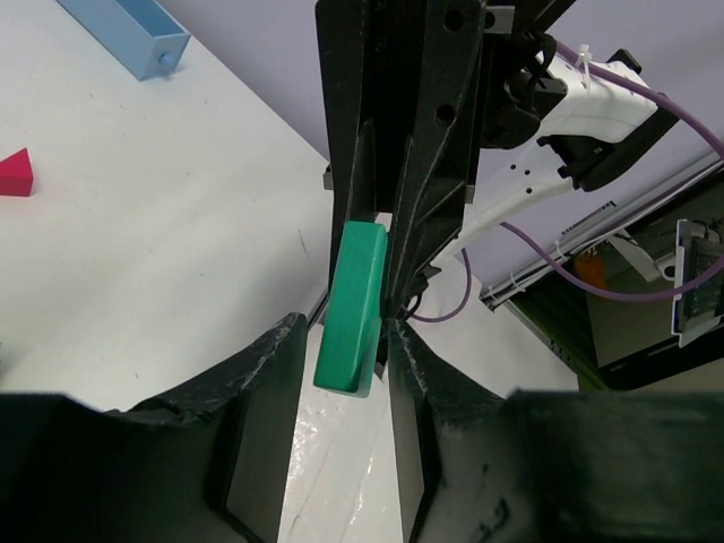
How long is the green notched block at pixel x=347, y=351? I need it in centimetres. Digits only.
6.1
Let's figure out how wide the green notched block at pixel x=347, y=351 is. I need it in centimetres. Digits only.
1.8
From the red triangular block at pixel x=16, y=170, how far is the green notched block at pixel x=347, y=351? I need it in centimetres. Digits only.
45.3
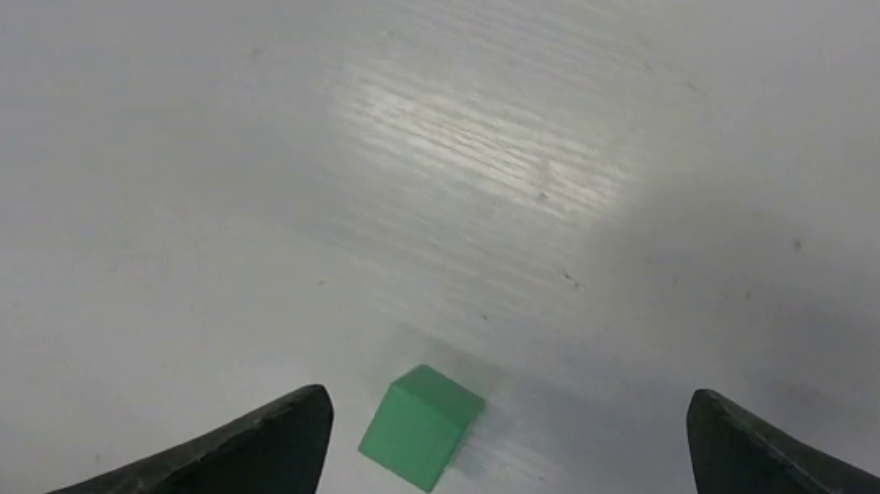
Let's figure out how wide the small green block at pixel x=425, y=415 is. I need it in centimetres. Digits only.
3.0
